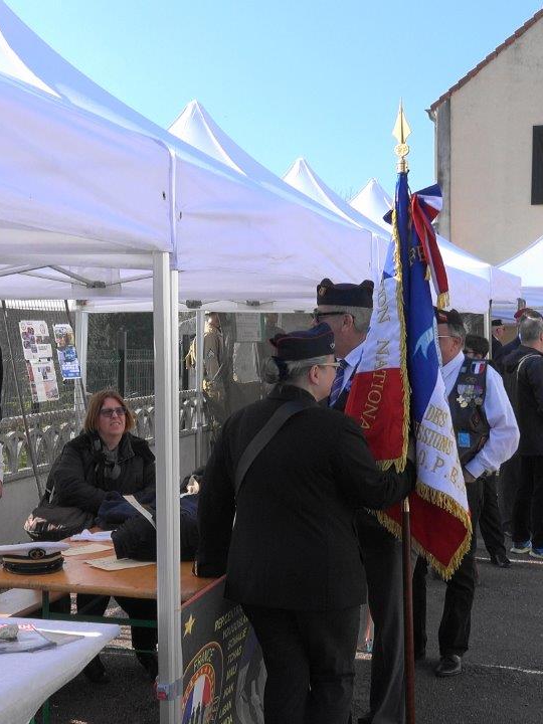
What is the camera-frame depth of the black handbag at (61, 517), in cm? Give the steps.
Edges: (40, 501), (88, 527)
Physical size across the line of sight ~ 27.5 cm
Size in the image = sqrt((88 - 40)**2 + (527 - 501)**2) = 55 px
Focal length ~ 1000 px
Distance from the camera = focal length * physical size / size in the image = 1000 * 27.5 / 55 = 500.0 cm
